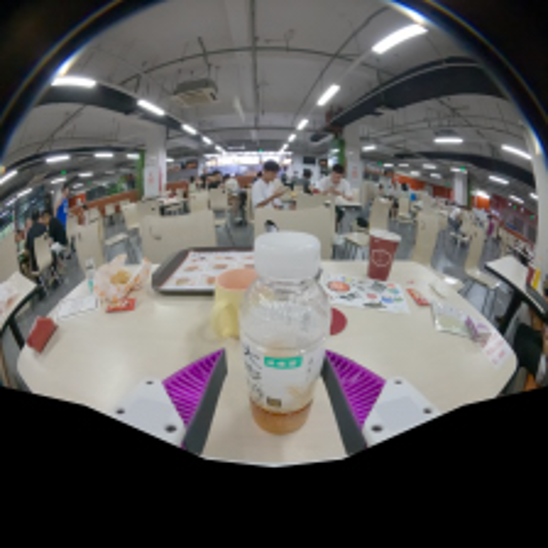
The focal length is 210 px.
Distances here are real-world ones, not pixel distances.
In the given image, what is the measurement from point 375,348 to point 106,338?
484mm

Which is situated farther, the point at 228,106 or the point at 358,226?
the point at 228,106

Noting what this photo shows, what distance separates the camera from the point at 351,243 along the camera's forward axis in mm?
2021

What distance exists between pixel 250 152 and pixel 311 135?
2.46m

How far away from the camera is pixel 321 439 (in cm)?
17.5

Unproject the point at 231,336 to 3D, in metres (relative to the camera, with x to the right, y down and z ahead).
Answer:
(-0.069, 0.100, 0.326)

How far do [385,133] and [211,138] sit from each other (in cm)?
610.2

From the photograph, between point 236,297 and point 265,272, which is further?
point 236,297

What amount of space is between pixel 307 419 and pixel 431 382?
200mm

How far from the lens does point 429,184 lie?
5979 mm

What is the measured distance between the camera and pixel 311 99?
14.126 feet

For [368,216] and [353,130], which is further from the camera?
[353,130]

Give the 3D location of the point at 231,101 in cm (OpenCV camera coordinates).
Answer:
(-118.3, -470.4, 432.0)

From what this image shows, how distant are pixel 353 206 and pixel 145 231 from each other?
6.890 feet

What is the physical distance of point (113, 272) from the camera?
45.2cm

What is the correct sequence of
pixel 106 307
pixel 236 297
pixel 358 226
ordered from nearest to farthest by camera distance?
pixel 236 297 < pixel 106 307 < pixel 358 226

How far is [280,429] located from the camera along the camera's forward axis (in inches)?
6.78

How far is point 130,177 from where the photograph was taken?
5988 millimetres

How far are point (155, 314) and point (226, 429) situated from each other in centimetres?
28.9

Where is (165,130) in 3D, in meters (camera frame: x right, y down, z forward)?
(-3.787, -4.936, 5.405)

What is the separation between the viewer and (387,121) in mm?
4273

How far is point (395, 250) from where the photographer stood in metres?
0.48

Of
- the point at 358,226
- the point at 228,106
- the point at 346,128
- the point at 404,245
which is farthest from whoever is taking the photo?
the point at 346,128
